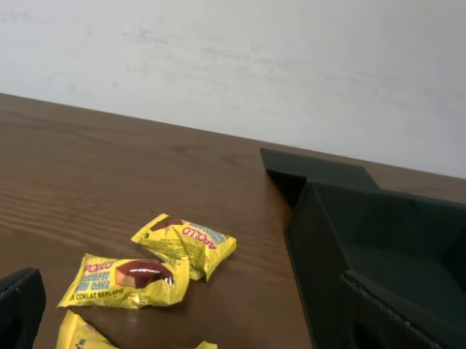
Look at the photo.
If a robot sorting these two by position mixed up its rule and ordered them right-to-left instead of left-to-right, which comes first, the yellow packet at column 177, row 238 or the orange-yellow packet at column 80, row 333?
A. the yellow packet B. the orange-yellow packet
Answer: A
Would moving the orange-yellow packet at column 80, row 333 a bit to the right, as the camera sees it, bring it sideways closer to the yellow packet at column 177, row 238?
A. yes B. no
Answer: A
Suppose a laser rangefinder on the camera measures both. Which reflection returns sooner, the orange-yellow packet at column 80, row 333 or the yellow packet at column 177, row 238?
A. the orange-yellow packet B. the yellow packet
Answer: A
